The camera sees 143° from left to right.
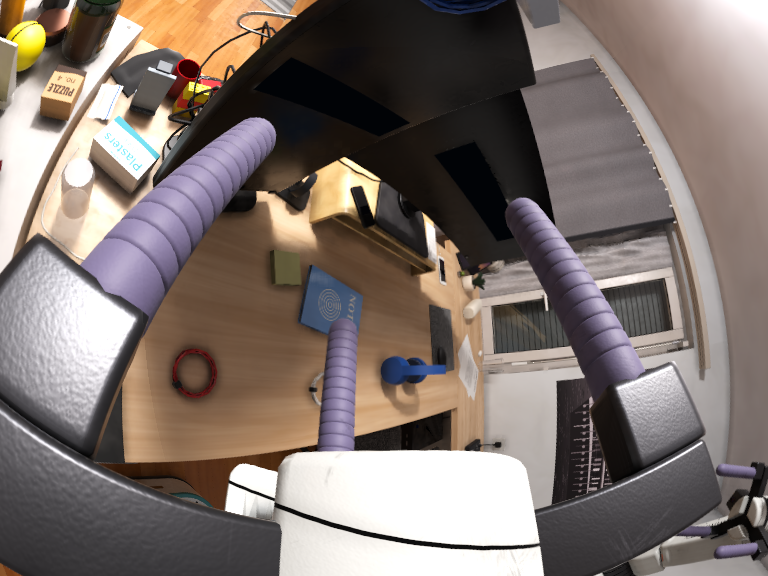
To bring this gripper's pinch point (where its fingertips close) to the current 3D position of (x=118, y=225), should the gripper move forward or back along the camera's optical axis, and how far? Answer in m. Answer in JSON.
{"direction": "back", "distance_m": 0.099}

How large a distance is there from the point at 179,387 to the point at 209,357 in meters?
0.081

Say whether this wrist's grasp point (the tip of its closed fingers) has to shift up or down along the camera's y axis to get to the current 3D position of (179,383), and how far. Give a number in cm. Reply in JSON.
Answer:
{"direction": "down", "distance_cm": 18.5}

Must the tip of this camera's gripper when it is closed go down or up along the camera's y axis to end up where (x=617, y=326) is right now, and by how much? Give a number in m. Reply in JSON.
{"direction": "down", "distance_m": 0.037}

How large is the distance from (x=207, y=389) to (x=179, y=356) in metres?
0.079

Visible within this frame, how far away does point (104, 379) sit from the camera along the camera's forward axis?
26 millimetres

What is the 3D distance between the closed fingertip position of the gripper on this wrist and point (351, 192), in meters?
0.642

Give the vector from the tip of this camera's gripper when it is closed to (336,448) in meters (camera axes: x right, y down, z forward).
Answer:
(-0.017, 0.095, -0.020)

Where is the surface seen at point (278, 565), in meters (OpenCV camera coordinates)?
(-0.014, 0.037, 0.027)

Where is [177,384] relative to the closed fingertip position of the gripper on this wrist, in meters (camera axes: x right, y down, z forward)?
(-0.340, 0.186, 0.275)

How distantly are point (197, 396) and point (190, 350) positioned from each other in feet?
0.267

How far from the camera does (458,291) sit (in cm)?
164.6

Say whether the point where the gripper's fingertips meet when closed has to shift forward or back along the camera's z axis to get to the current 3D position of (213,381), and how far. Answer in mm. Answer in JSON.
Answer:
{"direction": "forward", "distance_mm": 343}

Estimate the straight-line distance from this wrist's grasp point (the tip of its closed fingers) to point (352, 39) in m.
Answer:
0.221

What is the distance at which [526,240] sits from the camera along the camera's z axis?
10.7 cm

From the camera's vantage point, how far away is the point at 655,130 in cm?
140.8

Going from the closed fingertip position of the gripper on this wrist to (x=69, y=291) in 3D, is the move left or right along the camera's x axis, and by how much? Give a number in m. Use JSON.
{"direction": "left", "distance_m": 0.040}

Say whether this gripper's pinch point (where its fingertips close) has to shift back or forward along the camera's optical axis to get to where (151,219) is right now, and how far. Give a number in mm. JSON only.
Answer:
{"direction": "back", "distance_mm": 96}

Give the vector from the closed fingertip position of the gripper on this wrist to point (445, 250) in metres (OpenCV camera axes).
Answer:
(0.324, -0.169, 1.435)

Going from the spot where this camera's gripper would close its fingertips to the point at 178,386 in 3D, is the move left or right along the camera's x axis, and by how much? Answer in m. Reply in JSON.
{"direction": "left", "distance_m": 0.339}
